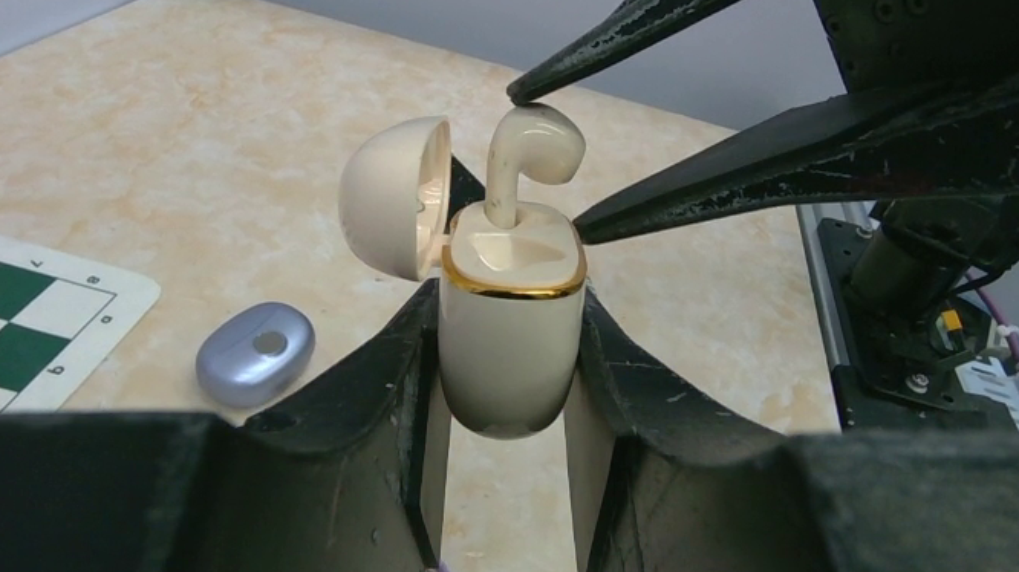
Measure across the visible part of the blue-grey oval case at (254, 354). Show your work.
True span ≈ 6.0 cm
Edges: (212, 396), (298, 311)
Span in the image = √((298 - 212)² + (396 - 311)²) = 121 px
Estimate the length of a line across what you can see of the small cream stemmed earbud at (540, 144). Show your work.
True span ≈ 1.9 cm
Edges: (487, 189), (569, 120)
Span in the image = √((569 - 487)² + (189 - 120)²) = 107 px
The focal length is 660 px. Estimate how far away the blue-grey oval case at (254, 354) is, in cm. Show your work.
Depth = focal length · true span / span in the image = 660 · 6.0 / 121 = 32.7 cm
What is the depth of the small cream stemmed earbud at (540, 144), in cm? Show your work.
Depth = focal length · true span / span in the image = 660 · 1.9 / 107 = 11.7 cm
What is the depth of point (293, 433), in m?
0.068
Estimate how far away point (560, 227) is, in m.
0.111
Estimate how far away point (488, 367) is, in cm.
9.6
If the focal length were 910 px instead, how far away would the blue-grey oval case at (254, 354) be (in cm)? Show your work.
Depth = focal length · true span / span in the image = 910 · 6.0 / 121 = 45.1 cm
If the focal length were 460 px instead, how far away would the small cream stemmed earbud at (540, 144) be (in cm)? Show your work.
Depth = focal length · true span / span in the image = 460 · 1.9 / 107 = 8.2 cm
